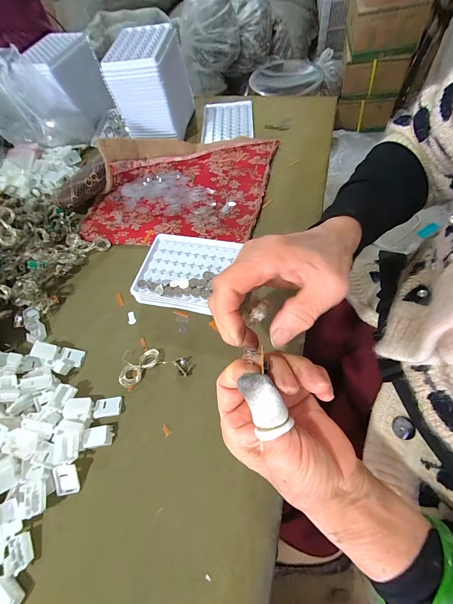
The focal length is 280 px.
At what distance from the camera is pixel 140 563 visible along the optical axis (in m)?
0.236

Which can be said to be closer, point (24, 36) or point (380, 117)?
point (24, 36)

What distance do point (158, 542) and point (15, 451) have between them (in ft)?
0.512

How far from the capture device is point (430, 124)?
0.262 meters

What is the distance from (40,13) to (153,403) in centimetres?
109.2

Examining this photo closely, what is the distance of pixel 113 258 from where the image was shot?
40.7cm

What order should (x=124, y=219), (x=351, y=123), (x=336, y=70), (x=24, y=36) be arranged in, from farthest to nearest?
(x=351, y=123), (x=336, y=70), (x=24, y=36), (x=124, y=219)

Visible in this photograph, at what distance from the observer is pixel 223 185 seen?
44.1cm

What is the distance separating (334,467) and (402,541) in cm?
6.9

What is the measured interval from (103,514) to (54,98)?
0.641m

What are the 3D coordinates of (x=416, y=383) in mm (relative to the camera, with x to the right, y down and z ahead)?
(162, 70, 240)

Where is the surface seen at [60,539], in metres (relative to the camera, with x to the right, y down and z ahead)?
(-0.149, 0.213, 0.252)

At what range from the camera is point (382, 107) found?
149.3 centimetres

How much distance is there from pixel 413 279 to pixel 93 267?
0.394 meters

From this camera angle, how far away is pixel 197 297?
324 millimetres

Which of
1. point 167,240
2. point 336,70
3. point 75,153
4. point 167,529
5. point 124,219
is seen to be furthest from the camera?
point 336,70

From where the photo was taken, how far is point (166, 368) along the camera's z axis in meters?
0.316

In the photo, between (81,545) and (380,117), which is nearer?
(81,545)

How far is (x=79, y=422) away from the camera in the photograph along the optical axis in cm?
28.5

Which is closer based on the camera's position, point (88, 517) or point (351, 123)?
point (88, 517)

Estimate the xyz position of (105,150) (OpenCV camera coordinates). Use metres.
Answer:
(-0.188, -0.235, 0.434)

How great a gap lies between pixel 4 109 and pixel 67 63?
0.453ft

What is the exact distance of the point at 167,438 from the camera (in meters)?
0.281
